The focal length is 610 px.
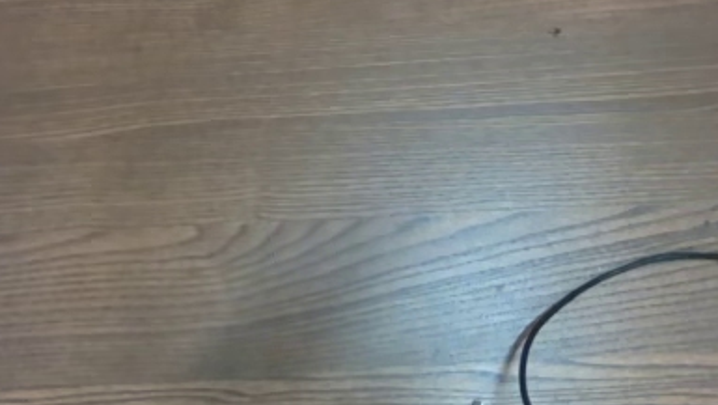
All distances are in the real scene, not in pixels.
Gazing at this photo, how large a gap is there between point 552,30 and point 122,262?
412mm

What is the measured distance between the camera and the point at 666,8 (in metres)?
0.53

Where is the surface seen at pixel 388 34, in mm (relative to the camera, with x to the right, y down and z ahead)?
(27, -145, 535)

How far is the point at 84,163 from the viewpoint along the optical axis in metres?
0.52

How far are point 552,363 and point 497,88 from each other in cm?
23.2

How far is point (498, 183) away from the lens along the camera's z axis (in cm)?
49.7

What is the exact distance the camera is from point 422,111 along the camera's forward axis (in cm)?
51.6

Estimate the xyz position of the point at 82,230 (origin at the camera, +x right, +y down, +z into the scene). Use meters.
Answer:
(-0.222, 0.023, 0.500)

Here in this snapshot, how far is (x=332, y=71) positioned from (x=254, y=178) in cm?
11.4

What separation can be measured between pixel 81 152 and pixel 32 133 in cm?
4.5

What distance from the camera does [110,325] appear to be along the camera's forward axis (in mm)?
479

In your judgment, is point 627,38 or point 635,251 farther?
point 627,38

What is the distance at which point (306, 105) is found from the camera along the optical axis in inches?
20.52

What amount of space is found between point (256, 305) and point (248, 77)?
0.19 m

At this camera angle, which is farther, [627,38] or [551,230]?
[627,38]

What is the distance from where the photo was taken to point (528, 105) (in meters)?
0.51

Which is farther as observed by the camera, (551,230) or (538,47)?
(538,47)

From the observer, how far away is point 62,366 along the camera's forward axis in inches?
18.61

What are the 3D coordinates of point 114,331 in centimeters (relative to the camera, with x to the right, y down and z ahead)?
(-19.0, 10.1, 47.8)

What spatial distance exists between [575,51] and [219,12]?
1.023ft

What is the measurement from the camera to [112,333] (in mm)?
478

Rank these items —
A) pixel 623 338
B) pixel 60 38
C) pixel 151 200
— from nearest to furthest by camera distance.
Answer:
pixel 623 338 → pixel 151 200 → pixel 60 38

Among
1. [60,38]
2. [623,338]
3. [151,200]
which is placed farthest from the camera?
[60,38]
